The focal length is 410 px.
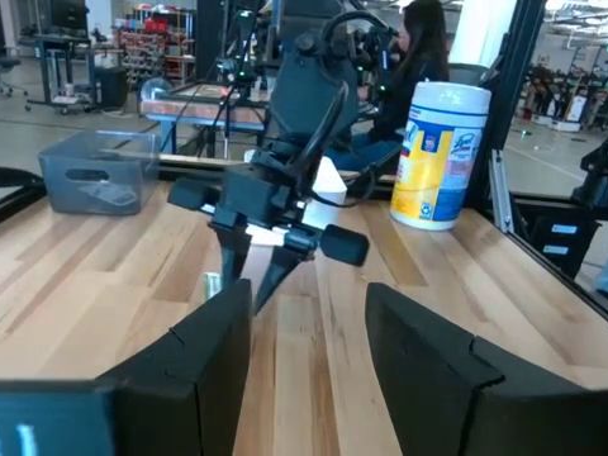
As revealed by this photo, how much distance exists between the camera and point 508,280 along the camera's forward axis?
526 millimetres

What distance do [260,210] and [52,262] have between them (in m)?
0.281

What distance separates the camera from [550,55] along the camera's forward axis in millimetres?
4281

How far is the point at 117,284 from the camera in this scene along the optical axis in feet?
1.369

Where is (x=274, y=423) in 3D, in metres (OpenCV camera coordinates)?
(-0.021, 0.136, 0.282)

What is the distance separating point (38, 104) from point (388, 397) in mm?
5495

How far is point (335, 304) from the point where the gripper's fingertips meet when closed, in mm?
327

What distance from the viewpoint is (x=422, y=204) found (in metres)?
0.646

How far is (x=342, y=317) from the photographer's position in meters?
0.412

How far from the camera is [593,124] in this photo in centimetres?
420.1

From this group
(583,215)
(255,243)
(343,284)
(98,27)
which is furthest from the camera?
(98,27)

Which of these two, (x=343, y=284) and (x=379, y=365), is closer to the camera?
(x=379, y=365)

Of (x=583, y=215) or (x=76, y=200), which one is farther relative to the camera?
(x=583, y=215)

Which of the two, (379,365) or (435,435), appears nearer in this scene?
(435,435)

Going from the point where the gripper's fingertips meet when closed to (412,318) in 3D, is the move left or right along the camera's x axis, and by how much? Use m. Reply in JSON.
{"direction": "right", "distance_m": 0.018}

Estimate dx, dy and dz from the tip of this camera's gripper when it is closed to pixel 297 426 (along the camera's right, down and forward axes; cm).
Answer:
(-0.9, 11.7, 17.3)

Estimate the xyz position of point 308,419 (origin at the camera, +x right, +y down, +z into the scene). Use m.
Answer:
(0.003, 0.136, 0.289)

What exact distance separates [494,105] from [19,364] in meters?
0.769

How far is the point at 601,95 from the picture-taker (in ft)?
13.489

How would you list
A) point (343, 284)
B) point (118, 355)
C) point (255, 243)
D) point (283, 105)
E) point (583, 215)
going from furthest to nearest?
point (583, 215) > point (255, 243) > point (343, 284) > point (118, 355) > point (283, 105)

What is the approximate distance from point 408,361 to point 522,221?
768 mm

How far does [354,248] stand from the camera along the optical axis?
0.338 metres

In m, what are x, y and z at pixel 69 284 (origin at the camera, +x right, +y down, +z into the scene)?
(-0.242, 0.058, 0.406)

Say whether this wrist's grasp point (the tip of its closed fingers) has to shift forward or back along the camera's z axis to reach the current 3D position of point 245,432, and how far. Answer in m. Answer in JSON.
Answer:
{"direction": "forward", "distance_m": 0.163}

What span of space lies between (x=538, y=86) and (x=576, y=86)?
0.329 m

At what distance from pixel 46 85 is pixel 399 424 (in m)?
5.383

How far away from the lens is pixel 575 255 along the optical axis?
82.7cm
